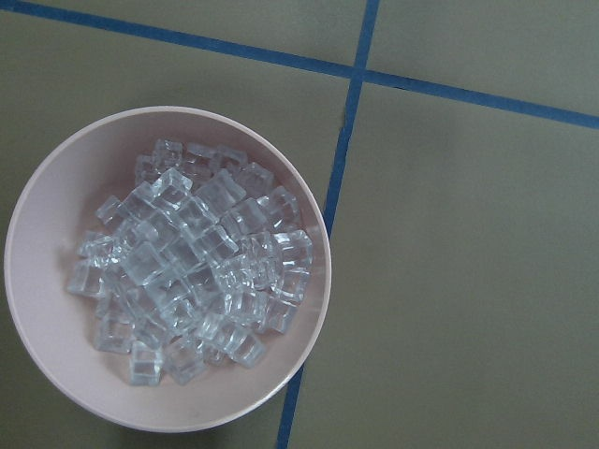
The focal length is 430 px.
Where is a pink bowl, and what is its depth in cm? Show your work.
Pixel: (90, 166)
Endpoints: (168, 107), (168, 431)
Apparent span = 431 - 107 = 324 px
Real span ≈ 20.1 cm
Distance from the camera = focal length × real span / apparent span = 430 × 20.1 / 324 = 26.7 cm
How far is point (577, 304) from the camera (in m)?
0.361
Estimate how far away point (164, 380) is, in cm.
31.4
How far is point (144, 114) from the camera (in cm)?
26.4
